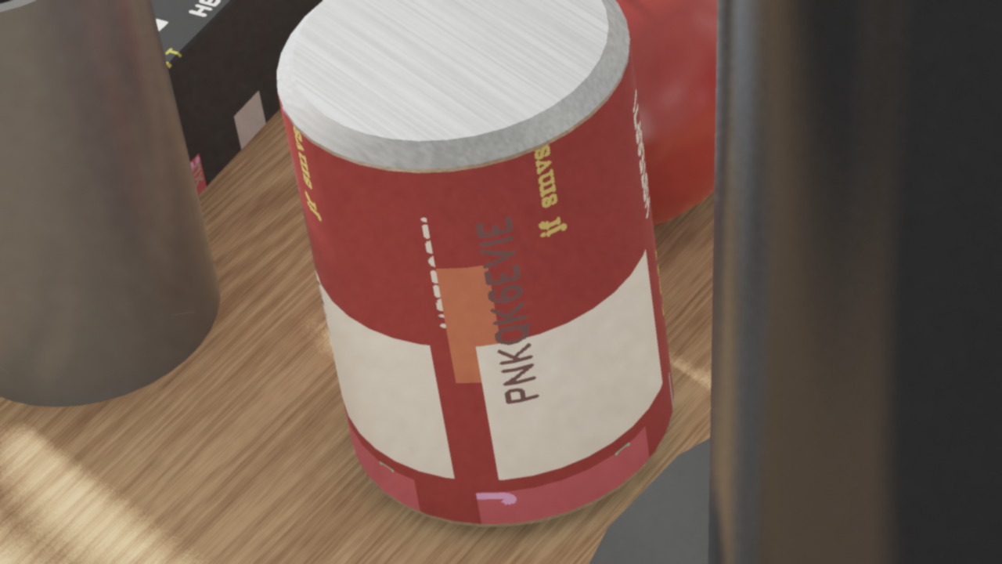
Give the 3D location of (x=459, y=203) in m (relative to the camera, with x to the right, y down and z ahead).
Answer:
(-0.008, -0.016, 0.668)

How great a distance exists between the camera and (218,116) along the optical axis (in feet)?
2.73

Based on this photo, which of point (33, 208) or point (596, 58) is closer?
point (596, 58)

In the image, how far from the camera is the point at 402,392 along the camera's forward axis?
0.71m

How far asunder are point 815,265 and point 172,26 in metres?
0.41

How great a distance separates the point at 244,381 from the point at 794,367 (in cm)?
34.5

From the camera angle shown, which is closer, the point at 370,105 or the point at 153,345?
the point at 370,105

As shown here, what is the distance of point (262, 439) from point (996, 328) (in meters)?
0.35

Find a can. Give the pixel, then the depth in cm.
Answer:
[482,248], 67.6 cm

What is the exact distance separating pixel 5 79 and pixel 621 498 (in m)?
0.16

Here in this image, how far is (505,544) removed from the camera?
2.395 ft

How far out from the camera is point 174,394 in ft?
2.56

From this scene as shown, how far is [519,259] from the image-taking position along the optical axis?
0.68m

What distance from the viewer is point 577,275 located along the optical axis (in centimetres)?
68.9

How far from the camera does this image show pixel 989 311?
0.44 metres

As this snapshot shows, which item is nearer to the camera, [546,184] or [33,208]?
[546,184]

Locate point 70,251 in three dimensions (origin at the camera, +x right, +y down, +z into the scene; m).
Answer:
(-0.098, -0.007, 0.752)

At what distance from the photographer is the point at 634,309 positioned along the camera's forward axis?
71.0 cm
